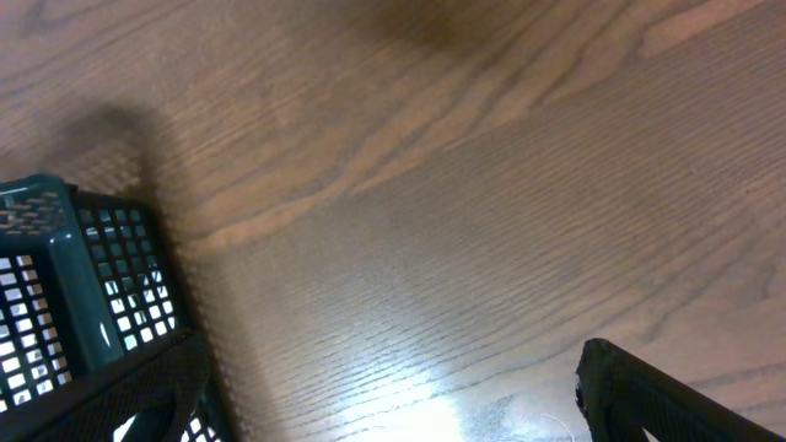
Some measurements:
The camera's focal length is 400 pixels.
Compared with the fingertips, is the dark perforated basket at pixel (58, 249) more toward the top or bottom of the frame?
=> top
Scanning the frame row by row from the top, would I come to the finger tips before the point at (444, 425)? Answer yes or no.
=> yes
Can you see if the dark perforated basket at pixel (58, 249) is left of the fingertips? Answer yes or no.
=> yes
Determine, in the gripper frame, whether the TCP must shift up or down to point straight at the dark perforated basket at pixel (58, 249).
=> down
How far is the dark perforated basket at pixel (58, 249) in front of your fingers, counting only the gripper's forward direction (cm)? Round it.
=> 21
